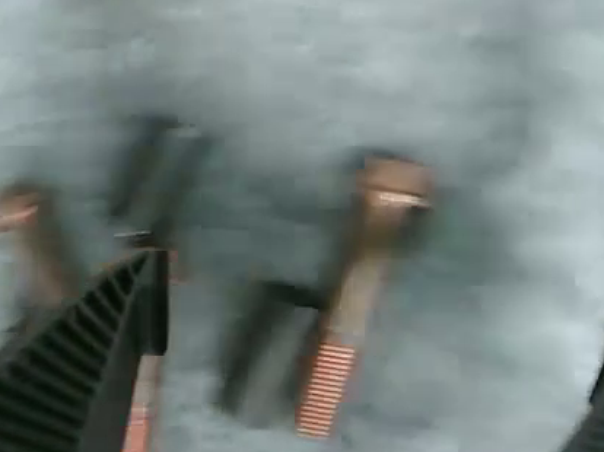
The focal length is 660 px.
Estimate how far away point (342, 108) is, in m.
0.176
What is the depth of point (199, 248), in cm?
18.8
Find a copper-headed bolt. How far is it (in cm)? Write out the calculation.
Location: (394, 185)
Edges: (329, 434), (401, 161)
Span in pixels = √((401 − 329)² + (434 − 161)²) = 282 px
Physical span ≈ 7.2 cm
Depth = focal length × physical span / span in pixels = 660 × 7.2 / 282 = 16.9 cm
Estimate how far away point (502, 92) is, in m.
0.159
